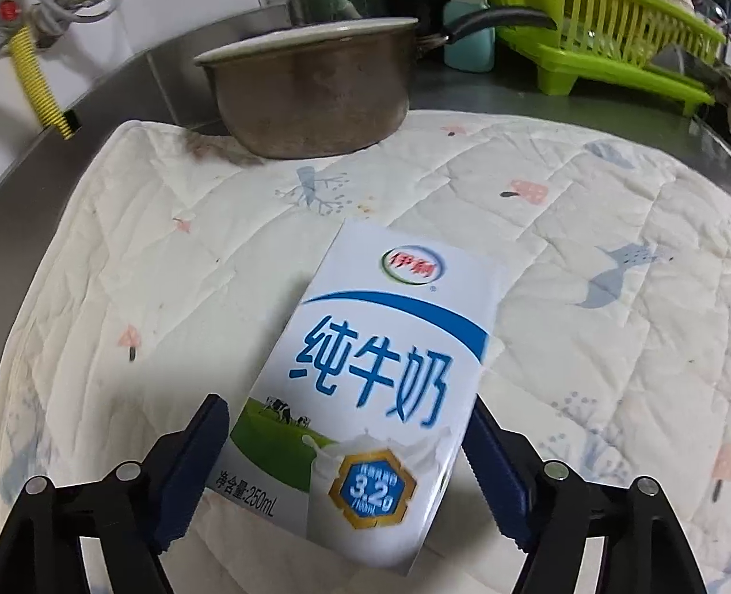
Query: What distance is the point at <66, 110> from the camera at? Report lengths in cm. Digits only.
Result: 17.1
Query: Along the viewing direction, how far away is the point at <336, 570>? Report lengths in cm. Digits only.
Result: 10.4
Query: How much larger is the depth of the point at <225, 118> than that of the point at <594, 480>? Report lengths in cm. Digits only.
Result: 12.9
Query: is the camera less than 11 cm away from the point at <125, 98>
Reply YES or NO.
Result: NO
Query: Could you tell me how far apart the point at <225, 118> and the point at <326, 87> really are? Report lengths in cm. Digits only.
Result: 8.8
Query: camera to the point at <202, 267> distance pls
Report lengths in cm. Digits only.
Result: 20.3
Query: From the camera, how far is the point at <326, 87>? Report lengths in cm. Digits only.
Result: 21.3
